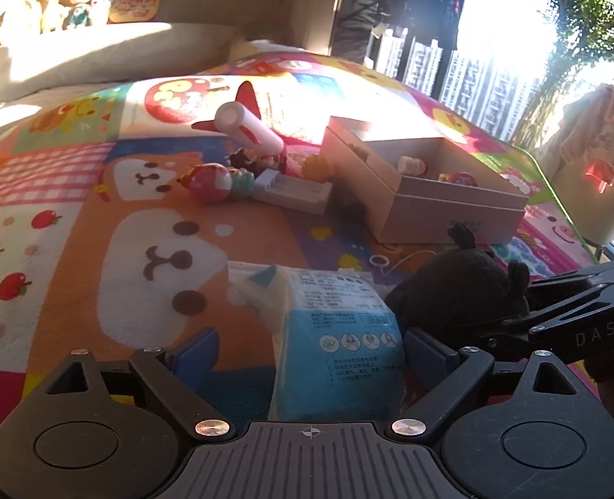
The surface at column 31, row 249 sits 8.2 inches from the camera.
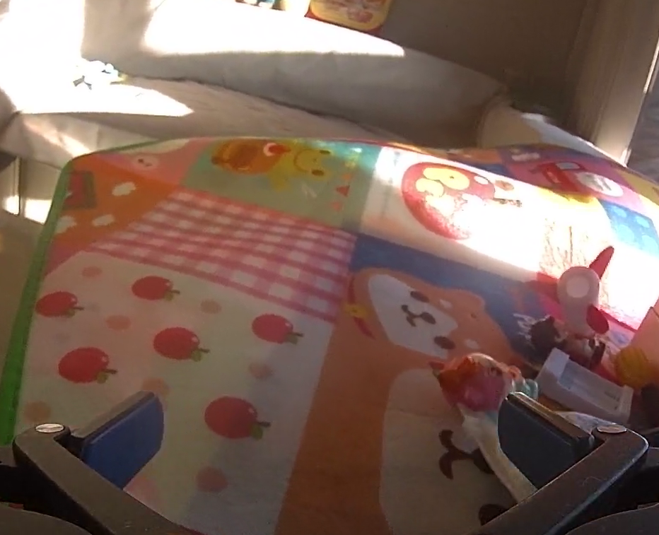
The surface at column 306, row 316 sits 14.5 inches from the camera.
